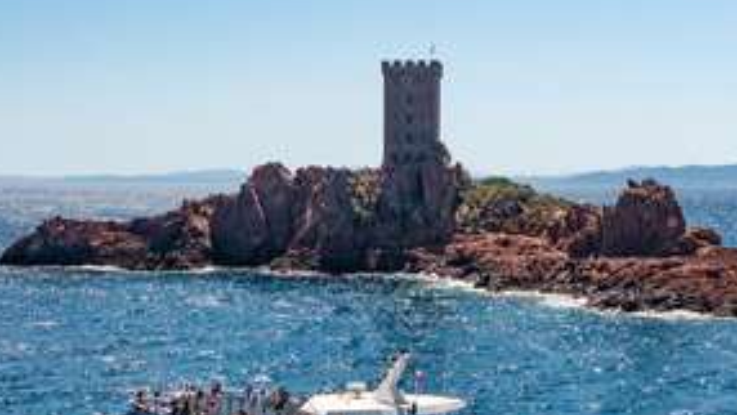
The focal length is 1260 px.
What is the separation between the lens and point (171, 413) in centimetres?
4200

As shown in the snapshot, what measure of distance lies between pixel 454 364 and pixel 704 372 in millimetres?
14326

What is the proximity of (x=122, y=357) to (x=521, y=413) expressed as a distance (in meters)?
28.0

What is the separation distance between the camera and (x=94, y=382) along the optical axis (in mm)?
68992

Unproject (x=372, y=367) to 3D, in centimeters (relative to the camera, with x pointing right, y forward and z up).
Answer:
(22, 7166, -915)

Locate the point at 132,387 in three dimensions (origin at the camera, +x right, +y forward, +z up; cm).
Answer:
(-1259, 6718, -966)

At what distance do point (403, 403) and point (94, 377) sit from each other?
128 ft

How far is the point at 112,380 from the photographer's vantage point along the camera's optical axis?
229 feet

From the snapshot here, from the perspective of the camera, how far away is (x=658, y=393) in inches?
2561

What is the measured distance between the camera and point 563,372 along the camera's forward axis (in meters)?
71.4

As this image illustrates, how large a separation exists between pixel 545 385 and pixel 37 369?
29273 millimetres

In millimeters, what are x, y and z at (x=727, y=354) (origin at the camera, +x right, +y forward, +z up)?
(22251, 77228, -9095)

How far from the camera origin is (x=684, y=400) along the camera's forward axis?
207 feet

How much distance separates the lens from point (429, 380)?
68254mm

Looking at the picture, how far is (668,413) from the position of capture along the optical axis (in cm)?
6021

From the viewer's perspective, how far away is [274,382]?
66.6 metres
